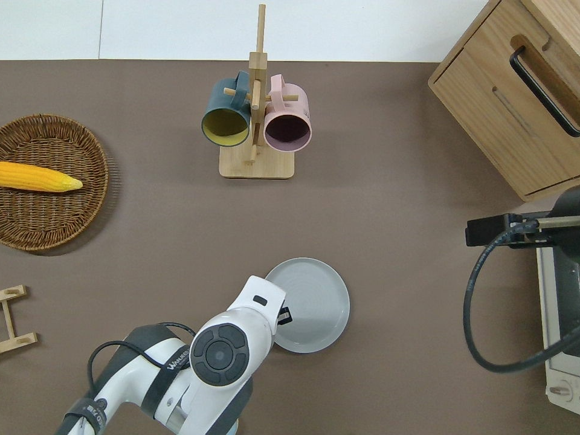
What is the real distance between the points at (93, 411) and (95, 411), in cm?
0.2
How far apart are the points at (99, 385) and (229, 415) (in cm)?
15.8
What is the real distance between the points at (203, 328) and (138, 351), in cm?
9.7
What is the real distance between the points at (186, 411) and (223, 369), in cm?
8.2
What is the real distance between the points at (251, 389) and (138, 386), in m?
0.143
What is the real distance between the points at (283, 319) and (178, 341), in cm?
22.9
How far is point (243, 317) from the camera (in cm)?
53.3
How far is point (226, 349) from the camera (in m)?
0.485
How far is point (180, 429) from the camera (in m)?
0.513
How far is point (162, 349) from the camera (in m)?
0.542
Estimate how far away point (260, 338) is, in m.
0.530
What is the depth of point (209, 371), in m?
0.479
